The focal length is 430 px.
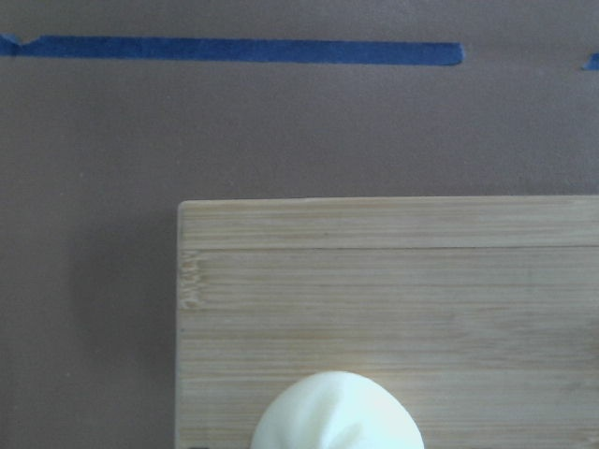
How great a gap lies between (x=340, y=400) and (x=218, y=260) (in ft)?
0.222

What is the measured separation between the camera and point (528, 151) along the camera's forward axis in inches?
7.31

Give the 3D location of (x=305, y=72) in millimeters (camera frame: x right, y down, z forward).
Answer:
(2, -66, 189)

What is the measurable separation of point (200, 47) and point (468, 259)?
14.4 cm

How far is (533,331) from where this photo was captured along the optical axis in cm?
16.4

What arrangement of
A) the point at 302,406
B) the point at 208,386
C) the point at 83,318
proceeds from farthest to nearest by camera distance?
1. the point at 83,318
2. the point at 208,386
3. the point at 302,406

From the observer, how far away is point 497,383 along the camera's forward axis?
163mm

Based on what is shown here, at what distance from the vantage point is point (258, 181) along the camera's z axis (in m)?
0.187

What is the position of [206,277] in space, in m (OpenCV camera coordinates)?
(-0.036, 0.021, 0.167)

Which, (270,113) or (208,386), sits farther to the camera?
(270,113)

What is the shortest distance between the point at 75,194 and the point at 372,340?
5.52 inches

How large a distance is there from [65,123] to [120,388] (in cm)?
11.8

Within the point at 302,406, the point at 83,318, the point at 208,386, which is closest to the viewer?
the point at 302,406

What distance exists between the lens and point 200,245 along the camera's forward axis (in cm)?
16.9

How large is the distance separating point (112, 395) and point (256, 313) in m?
0.076

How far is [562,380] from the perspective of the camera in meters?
0.162

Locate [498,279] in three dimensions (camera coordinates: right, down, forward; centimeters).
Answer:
(7.5, 2.1, 16.5)

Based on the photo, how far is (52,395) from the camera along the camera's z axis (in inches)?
7.27

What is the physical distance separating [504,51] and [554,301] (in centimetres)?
10.7

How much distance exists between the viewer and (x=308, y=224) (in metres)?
0.168

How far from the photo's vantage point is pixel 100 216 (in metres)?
0.188

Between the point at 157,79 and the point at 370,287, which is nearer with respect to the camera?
the point at 370,287

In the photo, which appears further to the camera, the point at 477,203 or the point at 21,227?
the point at 21,227
